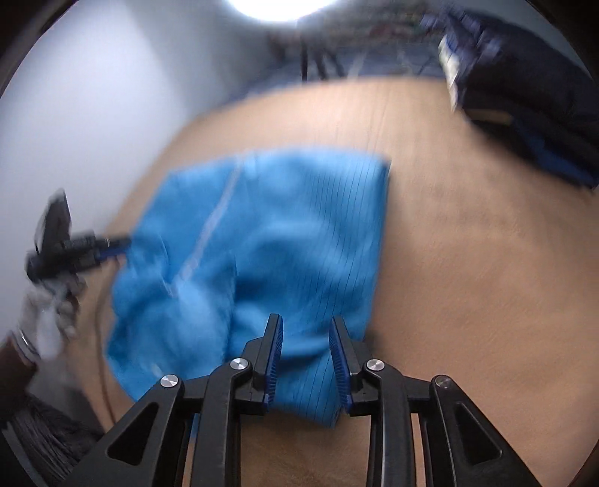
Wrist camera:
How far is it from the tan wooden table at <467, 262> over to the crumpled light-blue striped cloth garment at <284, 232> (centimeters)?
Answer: Around 14.6 centimeters
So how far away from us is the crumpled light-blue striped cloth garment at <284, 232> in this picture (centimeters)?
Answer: Around 17.4 centimeters
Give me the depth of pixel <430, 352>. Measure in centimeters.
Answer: Around 12.6 centimeters
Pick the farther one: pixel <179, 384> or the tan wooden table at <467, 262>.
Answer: The tan wooden table at <467, 262>
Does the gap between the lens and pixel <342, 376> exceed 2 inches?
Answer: Yes
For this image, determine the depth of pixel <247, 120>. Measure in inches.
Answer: Around 15.9 inches
